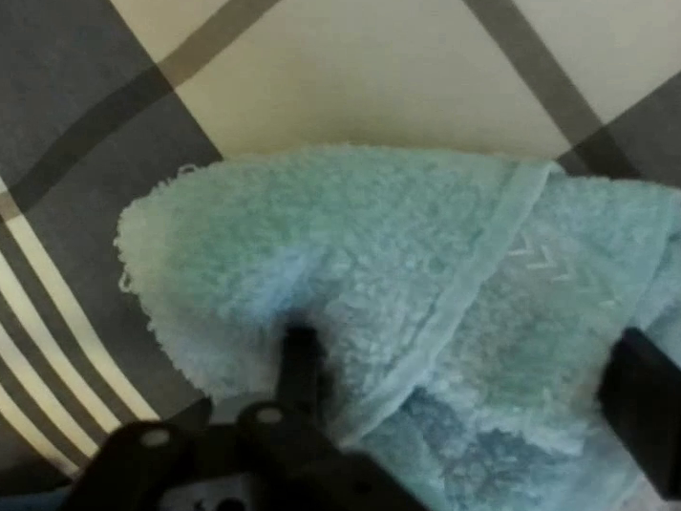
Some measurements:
The light blue cloth at (426,279) is how far from the camera? 15.0 cm
The surface at (579,500) is how far from the camera? 15.2 cm
The surface at (502,425) is how far from the camera? 14.7 cm
The surface at (123,29) is how far from the camera? 19.6 cm
The surface at (501,475) is how far from the camera? 15.1 cm
